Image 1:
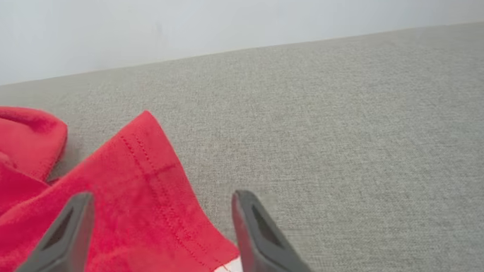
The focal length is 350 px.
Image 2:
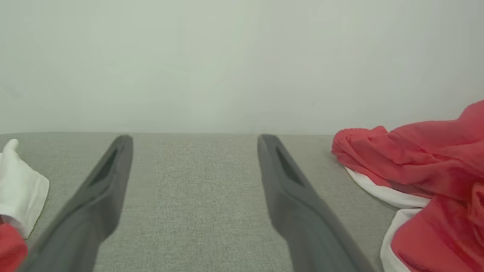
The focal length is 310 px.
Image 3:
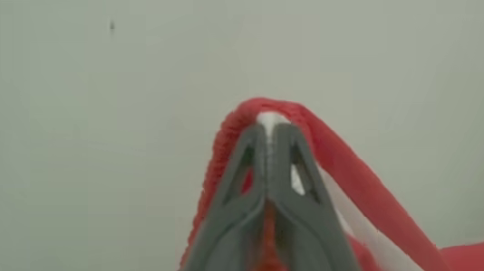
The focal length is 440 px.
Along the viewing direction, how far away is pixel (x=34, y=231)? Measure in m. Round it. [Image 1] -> 0.15 m
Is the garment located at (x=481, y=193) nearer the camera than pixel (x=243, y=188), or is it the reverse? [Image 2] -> the garment located at (x=481, y=193)
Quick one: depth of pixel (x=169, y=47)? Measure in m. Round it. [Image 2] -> 0.55 m
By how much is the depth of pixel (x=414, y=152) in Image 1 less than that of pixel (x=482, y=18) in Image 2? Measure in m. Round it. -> 0.42 m
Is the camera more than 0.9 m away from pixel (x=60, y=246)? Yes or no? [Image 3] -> no
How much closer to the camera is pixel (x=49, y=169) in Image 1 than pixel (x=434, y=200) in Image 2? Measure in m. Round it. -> 0.11 m
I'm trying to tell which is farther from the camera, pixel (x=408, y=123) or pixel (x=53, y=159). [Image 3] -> pixel (x=408, y=123)
